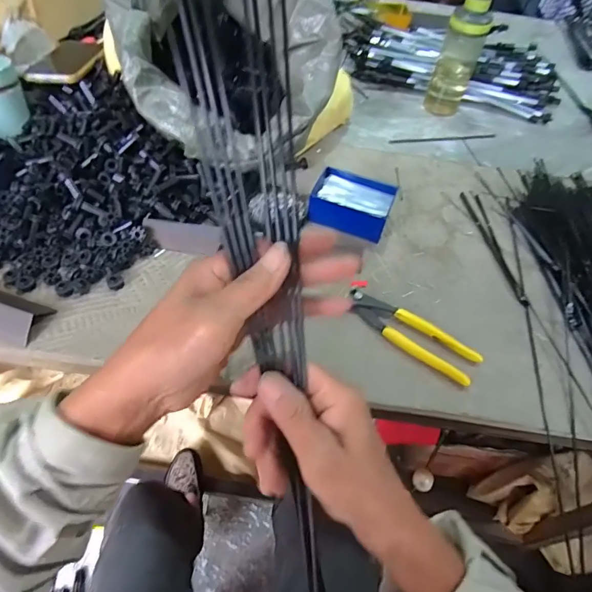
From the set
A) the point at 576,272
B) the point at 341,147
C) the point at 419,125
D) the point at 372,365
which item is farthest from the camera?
the point at 419,125

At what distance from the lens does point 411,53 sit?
872 millimetres

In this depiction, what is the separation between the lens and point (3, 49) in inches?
24.54

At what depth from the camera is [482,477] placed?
1.11m

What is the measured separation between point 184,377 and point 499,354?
15.33 inches

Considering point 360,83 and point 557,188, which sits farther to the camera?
point 360,83

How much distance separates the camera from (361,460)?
22.9 cm

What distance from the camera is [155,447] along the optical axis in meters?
1.04

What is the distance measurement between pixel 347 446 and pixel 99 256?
0.40 m

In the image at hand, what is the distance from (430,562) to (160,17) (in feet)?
2.38

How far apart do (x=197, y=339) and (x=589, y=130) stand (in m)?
0.98

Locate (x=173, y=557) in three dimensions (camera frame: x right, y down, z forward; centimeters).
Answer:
(-15.8, 33.7, 53.3)

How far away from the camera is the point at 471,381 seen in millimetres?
444

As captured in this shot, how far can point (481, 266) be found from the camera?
564mm

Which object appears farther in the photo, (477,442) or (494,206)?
(477,442)

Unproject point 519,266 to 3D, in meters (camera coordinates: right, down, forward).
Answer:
(0.308, -0.041, 0.569)

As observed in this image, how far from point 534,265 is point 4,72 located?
30.93 inches

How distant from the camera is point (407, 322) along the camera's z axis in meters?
0.48

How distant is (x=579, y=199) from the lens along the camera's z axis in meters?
0.61

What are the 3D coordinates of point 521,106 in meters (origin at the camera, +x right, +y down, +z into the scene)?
(0.463, -0.390, 0.850)

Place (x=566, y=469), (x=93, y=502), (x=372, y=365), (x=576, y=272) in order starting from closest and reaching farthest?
(x=93, y=502) < (x=372, y=365) < (x=576, y=272) < (x=566, y=469)

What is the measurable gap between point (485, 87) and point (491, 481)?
93.6 centimetres
